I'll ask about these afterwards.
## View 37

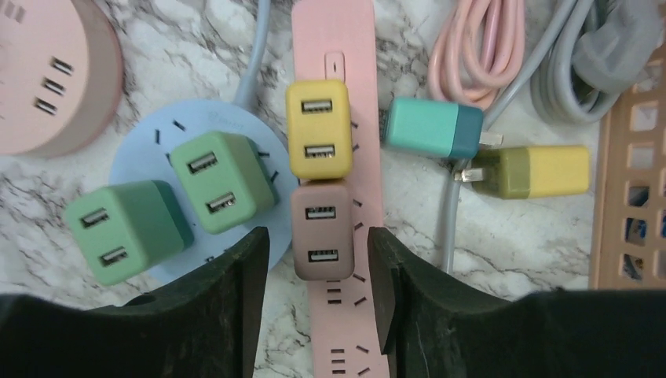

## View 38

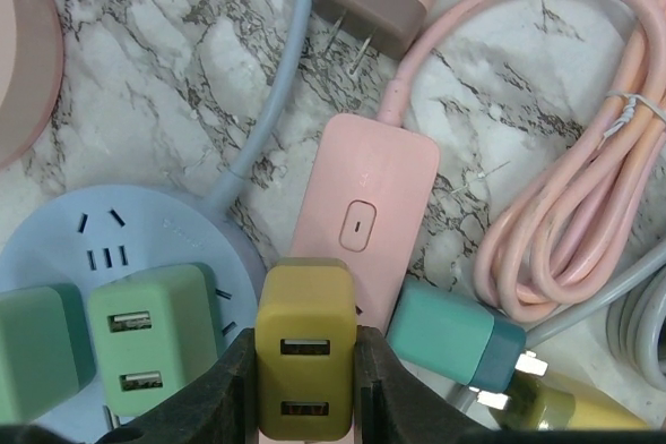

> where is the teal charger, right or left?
Right.
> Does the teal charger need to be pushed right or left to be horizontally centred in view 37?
Left.
